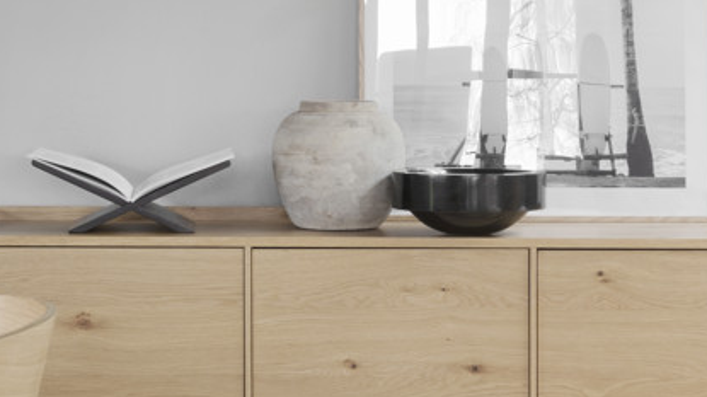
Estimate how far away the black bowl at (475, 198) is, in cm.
498.4
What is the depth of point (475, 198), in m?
4.925
